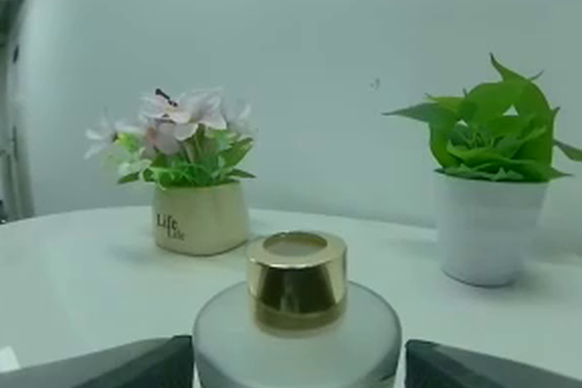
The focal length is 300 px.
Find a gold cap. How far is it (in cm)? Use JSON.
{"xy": [298, 275], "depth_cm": 7.0}
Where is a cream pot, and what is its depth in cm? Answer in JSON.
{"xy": [197, 215], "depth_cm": 33.3}
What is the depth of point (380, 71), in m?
0.45
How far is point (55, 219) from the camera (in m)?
0.48
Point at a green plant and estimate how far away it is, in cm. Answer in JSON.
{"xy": [500, 128], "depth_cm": 22.1}
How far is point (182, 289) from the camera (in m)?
0.26
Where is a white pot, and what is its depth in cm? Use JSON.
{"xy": [492, 227], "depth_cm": 23.1}
